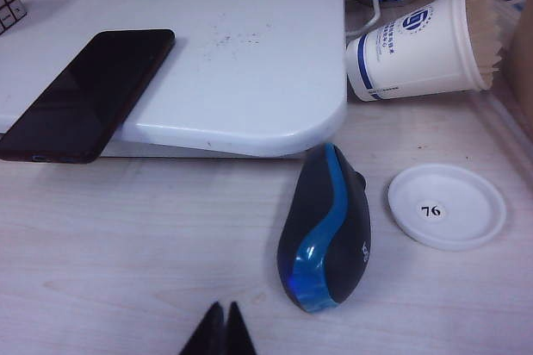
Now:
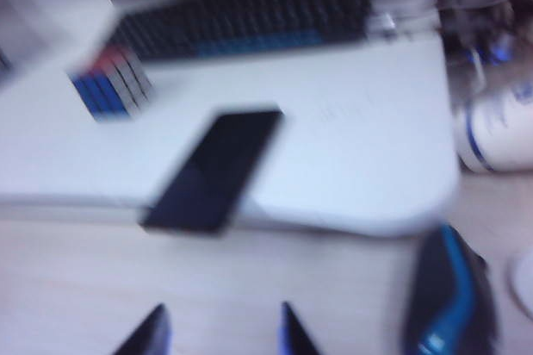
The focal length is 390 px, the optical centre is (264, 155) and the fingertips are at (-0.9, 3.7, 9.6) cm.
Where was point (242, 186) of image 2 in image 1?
[123, 109]
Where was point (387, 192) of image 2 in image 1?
[277, 114]
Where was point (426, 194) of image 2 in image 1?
[315, 117]
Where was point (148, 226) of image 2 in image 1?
[1, 152]
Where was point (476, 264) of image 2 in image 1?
[354, 178]
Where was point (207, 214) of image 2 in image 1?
[82, 138]
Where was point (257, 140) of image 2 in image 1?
[143, 62]
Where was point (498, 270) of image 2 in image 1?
[378, 189]
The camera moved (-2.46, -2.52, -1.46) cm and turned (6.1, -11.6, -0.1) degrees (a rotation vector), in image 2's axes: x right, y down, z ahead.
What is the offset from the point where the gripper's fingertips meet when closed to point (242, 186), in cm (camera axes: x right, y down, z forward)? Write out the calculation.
Match in image 1: (123, 109)
Lens distortion: small
Without the rotation = (123, 109) rotated by (-6.1, 11.6, 0.1) degrees = (208, 152)
Disparity in x = 208 - 242 = -34 px
Pixels from centre = 208 - 264 = -56 px
Depth = (focal length * move right - pixels from centre * move ahead) / disparity = (390 * (-2.46) - (-56) * (-1.46)) / (-34) = (-959.4 - 81.76) / (-34) = -1041.16 / (-34) = 30.6 cm
Right of the camera = (x - centre x) * depth / focal length = (242 - 264) * 30.6 / 390 = -1.7 cm
Down from the camera = (y - centre y) * depth / focal length = (186 - 155) * 30.6 / 390 = 2.4 cm
From the fingertips = (right, down, depth) - fingertips = (-1.7, 2.4, 30.6) - (-0.9, 3.7, 9.6) = (-0.8, -1.3, 21.0) cm
Would closing now pinch that exact spot? no
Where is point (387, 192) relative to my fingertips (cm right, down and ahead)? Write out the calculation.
Match in image 1: (277, 114)
Lens distortion: small
Without the rotation = (277, 114) rotated by (-6.1, 11.6, 0.1) degrees = (358, 155)
Disparity in y = 155 - 192 = -37 px
Pixels from centre = 155 - 155 = 0 px
Depth = (focal length * move down - pixels from centre * move ahead) / disparity = (390 * (-2.52) - 0 * (-1.46)) / (-37) = (-982.8 - 0) / (-37) = -982.8 / (-37) = 26.6 cm
Right of the camera = (x - centre x) * depth / focal length = (387 - 264) * 26.6 / 390 = 8.4 cm
Down from the camera = (y - centre y) * depth / focal length = (192 - 155) * 26.6 / 390 = 2.5 cm
From the fingertips = (right, down, depth) - fingertips = (8.4, 2.5, 26.6) - (-0.9, 3.7, 9.6) = (9.3, -1.2, 17.0) cm
Would closing now pinch that exact spot? no
